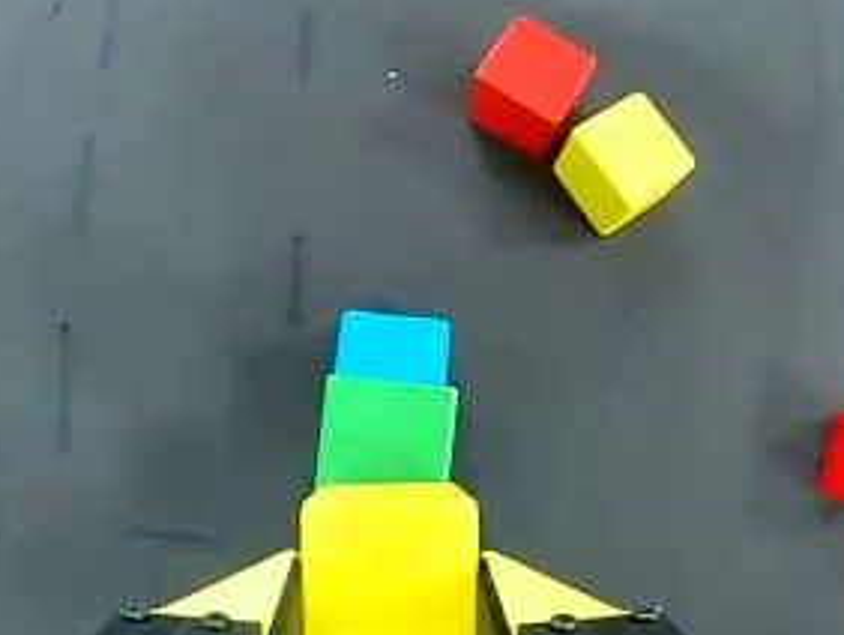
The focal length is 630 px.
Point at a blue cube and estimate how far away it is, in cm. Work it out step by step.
Position in the image: (381, 345)
Edge pixels: (339, 343), (447, 352)
Size in the image = √((447 − 339)² + (352 − 343)²) = 108 px
Real size ≈ 2.9 cm
Depth = focal length × real size / size in the image = 630 × 2.9 / 108 = 16.9 cm
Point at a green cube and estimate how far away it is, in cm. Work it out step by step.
Position in the image: (381, 429)
Edge pixels: (320, 428), (454, 442)
Size in the image = √((454 − 320)² + (442 − 428)²) = 135 px
Real size ≈ 3.0 cm
Depth = focal length × real size / size in the image = 630 × 3.0 / 135 = 14.0 cm
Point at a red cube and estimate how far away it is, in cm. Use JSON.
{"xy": [528, 82], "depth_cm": 18.2}
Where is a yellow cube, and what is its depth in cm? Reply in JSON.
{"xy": [621, 160], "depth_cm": 17.6}
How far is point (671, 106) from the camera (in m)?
0.212
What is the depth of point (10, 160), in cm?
21.7
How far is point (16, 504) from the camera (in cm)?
19.6
